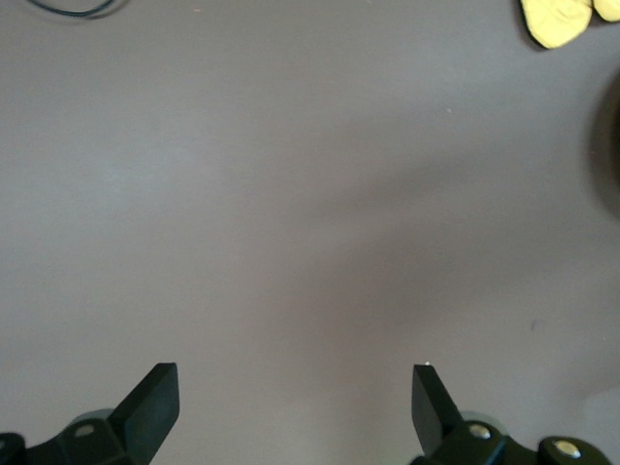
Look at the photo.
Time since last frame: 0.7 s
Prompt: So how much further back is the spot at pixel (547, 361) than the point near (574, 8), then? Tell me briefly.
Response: 5.3 inches, approximately.

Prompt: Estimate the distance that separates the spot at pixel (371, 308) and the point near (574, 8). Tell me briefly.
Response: Around 19.6 inches.

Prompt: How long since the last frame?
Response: 0.7 s

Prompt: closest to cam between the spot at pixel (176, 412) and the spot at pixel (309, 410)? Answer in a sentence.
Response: The spot at pixel (176, 412) sits closer.

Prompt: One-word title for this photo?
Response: Gripper

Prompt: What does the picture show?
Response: Two black gripper fingers over a mostly bare grey surface, with part of a yellow object at the top right and a dark cable at the top left.

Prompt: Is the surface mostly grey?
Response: Yes, the surface is mostly grey.

